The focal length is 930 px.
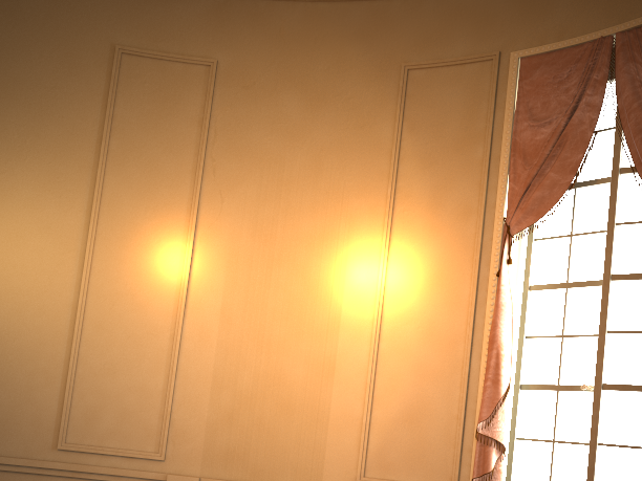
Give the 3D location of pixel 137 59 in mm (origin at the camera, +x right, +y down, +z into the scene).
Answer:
(-1274, -1254, 6751)

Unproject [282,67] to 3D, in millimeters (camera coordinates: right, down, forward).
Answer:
(-263, -1199, 6705)

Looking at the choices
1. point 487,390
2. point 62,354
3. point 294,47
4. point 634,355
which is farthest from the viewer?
point 294,47

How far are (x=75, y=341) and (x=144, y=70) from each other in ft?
6.41

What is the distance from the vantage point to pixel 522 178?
5.69 metres

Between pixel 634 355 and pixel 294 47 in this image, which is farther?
pixel 294 47

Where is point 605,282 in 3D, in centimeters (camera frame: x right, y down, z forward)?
(161, 23, 519)

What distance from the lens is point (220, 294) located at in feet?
20.9

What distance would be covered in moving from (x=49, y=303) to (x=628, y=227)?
12.3ft

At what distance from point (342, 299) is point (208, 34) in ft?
7.09

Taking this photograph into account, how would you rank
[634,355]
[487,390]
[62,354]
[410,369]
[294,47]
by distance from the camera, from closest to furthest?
[634,355]
[487,390]
[410,369]
[62,354]
[294,47]

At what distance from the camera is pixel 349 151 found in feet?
21.1

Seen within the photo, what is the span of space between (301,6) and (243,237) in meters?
1.69

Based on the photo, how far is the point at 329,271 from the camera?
6246 mm

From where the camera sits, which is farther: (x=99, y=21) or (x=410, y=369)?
(x=99, y=21)

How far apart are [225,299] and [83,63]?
1.91 m

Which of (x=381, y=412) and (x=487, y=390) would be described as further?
(x=381, y=412)

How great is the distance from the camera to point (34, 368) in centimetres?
621

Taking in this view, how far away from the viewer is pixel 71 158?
21.4 ft

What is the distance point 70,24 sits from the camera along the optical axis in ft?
22.0

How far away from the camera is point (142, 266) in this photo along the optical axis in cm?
645

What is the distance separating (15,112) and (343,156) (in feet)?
7.30

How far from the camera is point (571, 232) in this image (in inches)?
221
